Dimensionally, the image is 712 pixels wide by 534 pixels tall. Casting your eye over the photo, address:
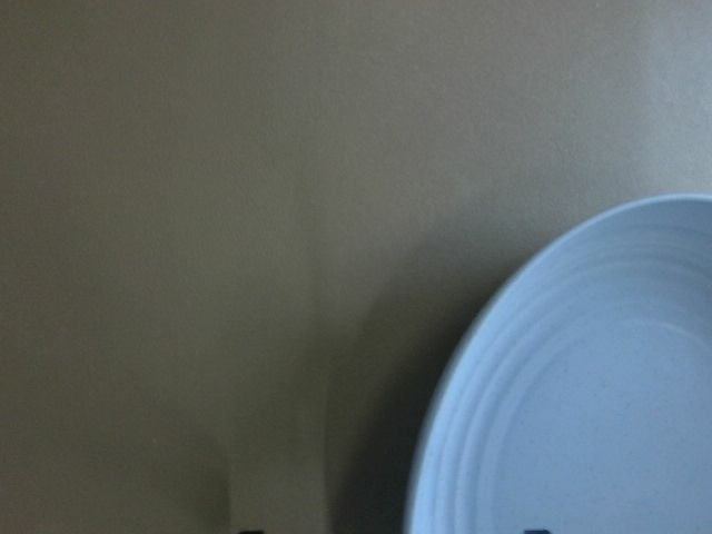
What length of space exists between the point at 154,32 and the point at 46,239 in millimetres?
70

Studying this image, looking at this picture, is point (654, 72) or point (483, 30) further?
point (654, 72)

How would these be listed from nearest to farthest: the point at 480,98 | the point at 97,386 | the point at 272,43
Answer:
the point at 97,386, the point at 272,43, the point at 480,98

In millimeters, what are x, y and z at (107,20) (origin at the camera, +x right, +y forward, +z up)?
(-74, 154, 75)

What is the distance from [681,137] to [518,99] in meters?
0.081

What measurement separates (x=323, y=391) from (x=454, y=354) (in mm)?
49

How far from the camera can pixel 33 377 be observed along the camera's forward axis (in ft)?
0.471

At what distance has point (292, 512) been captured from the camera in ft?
0.535

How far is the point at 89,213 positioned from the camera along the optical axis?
150mm

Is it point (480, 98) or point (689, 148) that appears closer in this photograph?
point (480, 98)

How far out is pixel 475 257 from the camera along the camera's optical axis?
0.615 ft

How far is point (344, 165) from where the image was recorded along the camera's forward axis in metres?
0.174

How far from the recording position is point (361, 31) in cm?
17.8

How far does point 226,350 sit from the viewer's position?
16.0 centimetres

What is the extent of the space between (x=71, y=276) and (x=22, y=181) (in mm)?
30

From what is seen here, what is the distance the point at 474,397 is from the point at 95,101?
5.92 inches

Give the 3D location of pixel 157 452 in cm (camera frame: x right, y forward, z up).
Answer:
(-5.9, 15.2, -5.4)

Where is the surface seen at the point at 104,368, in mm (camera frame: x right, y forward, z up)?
(-73, 149, -28)

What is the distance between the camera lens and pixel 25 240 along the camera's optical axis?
0.145 m

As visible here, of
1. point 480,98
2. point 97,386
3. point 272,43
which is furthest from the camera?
point 480,98

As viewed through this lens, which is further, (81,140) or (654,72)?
(654,72)

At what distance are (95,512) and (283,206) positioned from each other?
0.344 ft

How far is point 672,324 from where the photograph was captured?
211 millimetres
